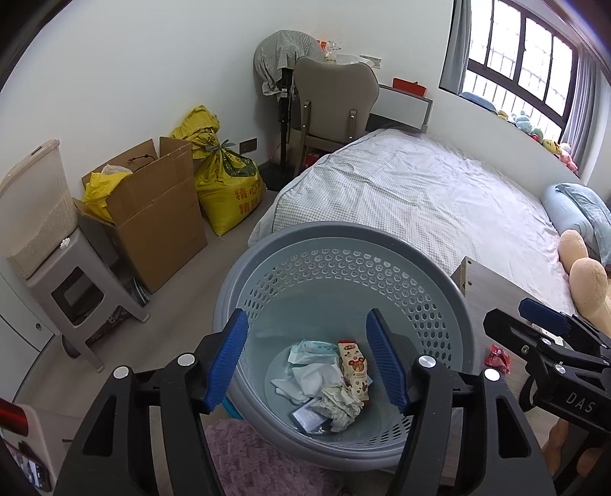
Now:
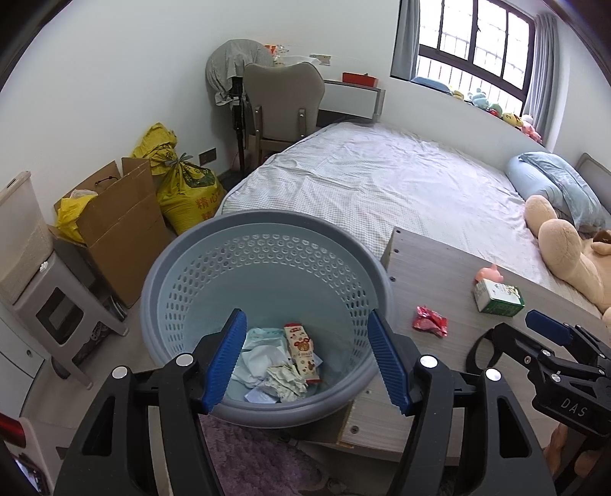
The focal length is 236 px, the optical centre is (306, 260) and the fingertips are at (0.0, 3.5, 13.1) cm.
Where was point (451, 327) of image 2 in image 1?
[512, 364]
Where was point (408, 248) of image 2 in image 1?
[479, 281]
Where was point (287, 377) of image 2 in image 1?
[346, 400]
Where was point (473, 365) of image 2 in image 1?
[525, 401]
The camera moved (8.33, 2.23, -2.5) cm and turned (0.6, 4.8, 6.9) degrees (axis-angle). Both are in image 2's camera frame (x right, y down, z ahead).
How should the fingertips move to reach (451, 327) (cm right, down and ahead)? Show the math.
In image 1: (512, 364)
Lens distortion: too large to triangulate
Depth by eye ≈ 23.2 cm
Right of the camera ≈ 17.1 cm
Down from the camera ≈ 7.9 cm
Offset = (right, down, depth) - fingertips = (17.1, 7.9, 23.2) - (0.0, 3.5, 13.1) = (17.1, 4.4, 10.1) cm
Would closing now pinch that exact spot? no
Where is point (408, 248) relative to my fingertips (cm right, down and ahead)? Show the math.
In image 1: (479, 281)
Lens distortion: too large to triangulate
Depth by eye ≈ 32.4 cm
Right of the camera ≈ 15.1 cm
Down from the camera ≈ -1.8 cm
Offset = (right, down, depth) - fingertips = (15.1, -1.8, 32.4) - (0.0, 3.5, 13.1) = (15.1, -5.3, 19.3) cm
Would closing now pinch that exact spot? no
